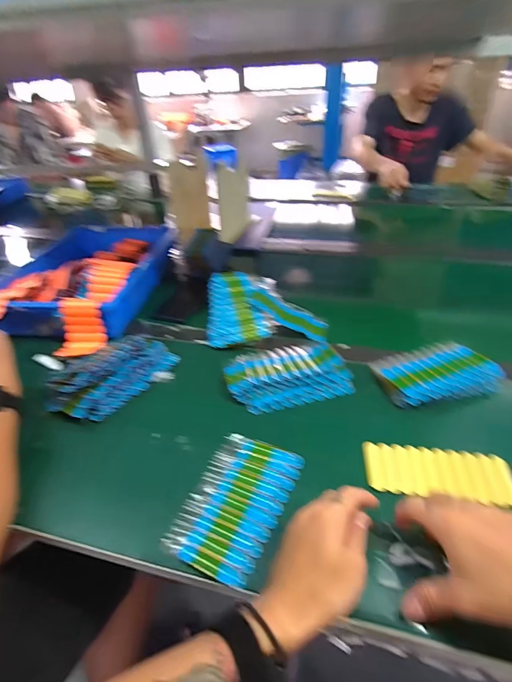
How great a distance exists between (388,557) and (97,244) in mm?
930

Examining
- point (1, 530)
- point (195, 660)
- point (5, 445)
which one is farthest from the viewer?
point (5, 445)

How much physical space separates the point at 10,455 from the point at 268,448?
296 millimetres

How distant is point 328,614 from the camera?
267 millimetres

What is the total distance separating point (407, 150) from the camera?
1.725 metres

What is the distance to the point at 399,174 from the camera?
4.304ft

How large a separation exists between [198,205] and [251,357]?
744 millimetres

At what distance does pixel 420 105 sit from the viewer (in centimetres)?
162.1

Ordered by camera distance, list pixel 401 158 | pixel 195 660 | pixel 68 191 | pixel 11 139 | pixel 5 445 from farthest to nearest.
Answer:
pixel 11 139, pixel 401 158, pixel 68 191, pixel 5 445, pixel 195 660

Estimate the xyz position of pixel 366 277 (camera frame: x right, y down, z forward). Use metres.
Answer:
(0.637, -0.368, 2.086)

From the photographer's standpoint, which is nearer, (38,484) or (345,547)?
(345,547)

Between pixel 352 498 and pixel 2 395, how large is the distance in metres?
0.421

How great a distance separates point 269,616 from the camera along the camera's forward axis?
267 millimetres

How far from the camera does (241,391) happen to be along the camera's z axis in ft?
1.655

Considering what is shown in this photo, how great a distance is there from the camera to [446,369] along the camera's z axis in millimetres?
512

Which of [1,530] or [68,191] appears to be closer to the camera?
[1,530]

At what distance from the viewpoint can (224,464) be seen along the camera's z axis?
422mm

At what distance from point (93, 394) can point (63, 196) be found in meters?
1.398

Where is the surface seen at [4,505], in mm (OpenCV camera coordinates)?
(-263, 172, 377)

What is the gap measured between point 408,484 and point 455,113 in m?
1.879

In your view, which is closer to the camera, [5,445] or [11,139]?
[5,445]

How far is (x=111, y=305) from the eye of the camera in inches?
24.28

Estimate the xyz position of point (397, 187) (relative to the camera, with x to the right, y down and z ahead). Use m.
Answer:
(0.526, -0.569, 1.335)
